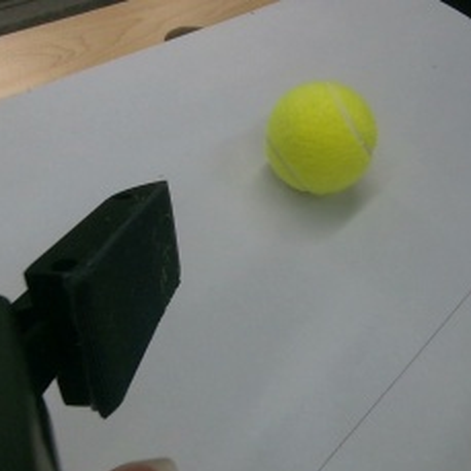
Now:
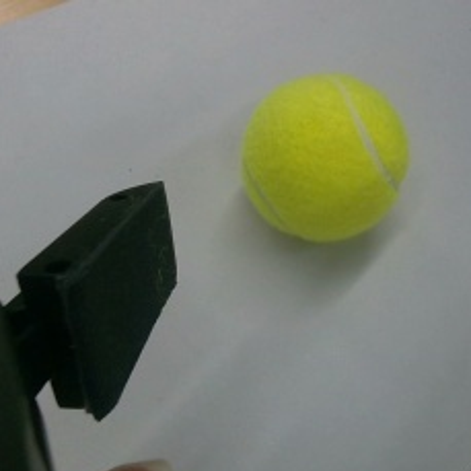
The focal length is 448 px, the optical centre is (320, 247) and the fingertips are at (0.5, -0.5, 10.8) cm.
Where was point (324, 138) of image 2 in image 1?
[318, 115]
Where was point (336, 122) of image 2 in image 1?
[326, 105]
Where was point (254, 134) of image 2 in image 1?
[273, 117]
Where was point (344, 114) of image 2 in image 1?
[332, 100]
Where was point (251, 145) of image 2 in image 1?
[272, 124]
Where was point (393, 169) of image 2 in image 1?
[365, 137]
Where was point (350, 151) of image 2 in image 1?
[336, 122]
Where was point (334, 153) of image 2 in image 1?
[325, 124]
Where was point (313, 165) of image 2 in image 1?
[312, 131]
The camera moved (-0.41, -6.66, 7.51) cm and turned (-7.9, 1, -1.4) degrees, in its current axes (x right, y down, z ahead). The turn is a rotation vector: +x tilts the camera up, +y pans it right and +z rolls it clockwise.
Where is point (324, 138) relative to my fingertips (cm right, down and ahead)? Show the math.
Same point in image 1: (318, 115)
Lens distortion: small
With the camera's turn undone = (318, 115) rotated by (7.9, -1, 1.4) degrees = (314, 44)
Parallax in y = 44 - 138 = -94 px
Pixels from centre = 44 - 247 = -203 px
Depth = (focal length * move down - pixels from centre * move ahead) / parallax = (448 * (-6.66) - (-203) * 7.51) / (-94) = (-2983.68 - (-1524.53)) / (-94) = -1459.15 / (-94) = 15.5 cm
Right of the camera = (x - centre x) * depth / focal length = (324 - 320) * 15.5 / 448 = 0.1 cm
Down from the camera = (y - centre y) * depth / focal length = (138 - 247) * 15.5 / 448 = -3.8 cm
From the fingertips = (right, down, depth) - fingertips = (0.1, -3.8, 15.5) - (0.5, -0.5, 10.8) = (-0.4, -3.3, 4.7) cm
Between the fingers? no
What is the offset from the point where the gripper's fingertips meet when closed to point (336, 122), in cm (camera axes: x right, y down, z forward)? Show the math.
Same point in image 1: (326, 105)
Lens distortion: small
With the camera's turn undone = (326, 105) rotated by (7.9, -1, 1.4) degrees = (323, 34)
Parallax in y = 34 - 122 = -88 px
Pixels from centre = 34 - 247 = -213 px
Depth = (focal length * move down - pixels from centre * move ahead) / parallax = (448 * (-6.66) - (-213) * 7.51) / (-88) = (-2983.68 - (-1599.63)) / (-88) = -1384.05 / (-88) = 15.7 cm
Right of the camera = (x - centre x) * depth / focal length = (336 - 320) * 15.7 / 448 = 0.6 cm
Down from the camera = (y - centre y) * depth / focal length = (122 - 247) * 15.7 / 448 = -4.4 cm
From the fingertips = (right, down, depth) - fingertips = (0.6, -4.4, 15.7) - (0.5, -0.5, 10.8) = (0.1, -3.9, 4.9) cm
Between the fingers? no
